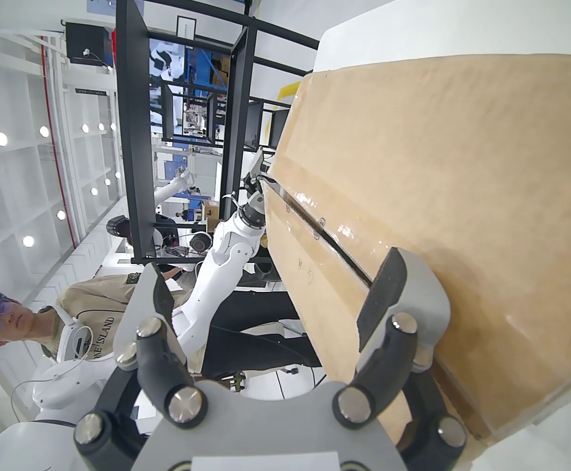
what is distance of point (353, 63) to the camera
Answer in a sentence. Answer: From the lens, point (353, 63) is about 41.9 centimetres away.
what is distance of point (464, 201) to the camera
Answer in a sentence. Answer: From the lens, point (464, 201) is about 9.5 centimetres away.
what is distance of point (462, 219) to the camera
Answer in a sentence. Answer: From the lens, point (462, 219) is about 9.6 centimetres away.
what is distance of point (204, 292) to the camera
Answer in a sentence. Answer: From the lens, point (204, 292) is about 52.1 centimetres away.
what is distance of point (474, 111) to the camera
Answer in a sentence. Answer: From the lens, point (474, 111) is about 9.2 centimetres away.
what is distance of point (401, 347) to the camera
Answer in a sentence. Answer: From the lens, point (401, 347) is about 6.6 centimetres away.
Depth reading at point (483, 339)? Answer in a sentence. Answer: From where the picture was taken, point (483, 339) is about 8.4 centimetres away.
